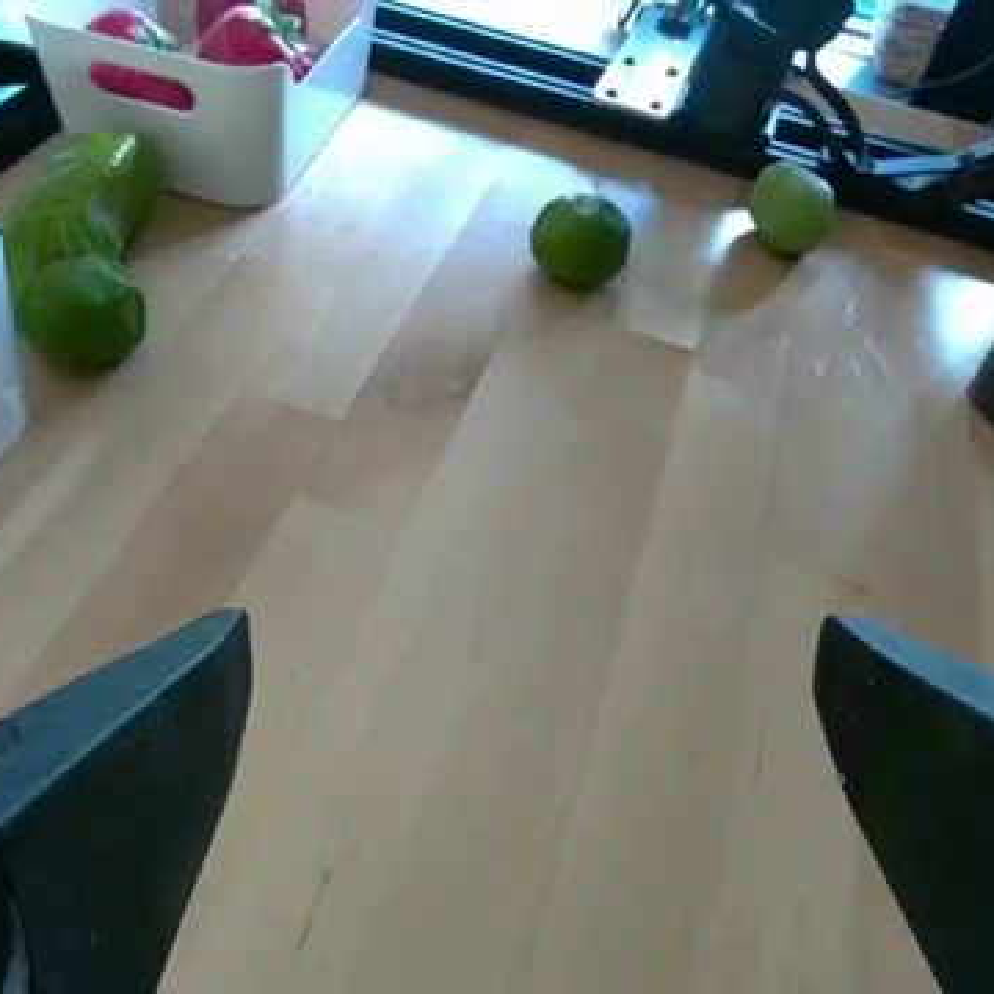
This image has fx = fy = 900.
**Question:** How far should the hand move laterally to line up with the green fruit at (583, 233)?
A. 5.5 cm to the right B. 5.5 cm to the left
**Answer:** A

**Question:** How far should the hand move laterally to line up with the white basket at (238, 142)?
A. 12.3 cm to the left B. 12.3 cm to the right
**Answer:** A

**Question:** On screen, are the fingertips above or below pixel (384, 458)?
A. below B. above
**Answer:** A

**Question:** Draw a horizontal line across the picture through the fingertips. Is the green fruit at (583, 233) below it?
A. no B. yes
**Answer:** A

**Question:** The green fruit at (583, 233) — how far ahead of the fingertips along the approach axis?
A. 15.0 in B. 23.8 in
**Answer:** A

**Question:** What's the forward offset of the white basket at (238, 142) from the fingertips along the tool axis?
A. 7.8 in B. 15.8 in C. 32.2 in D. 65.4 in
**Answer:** B

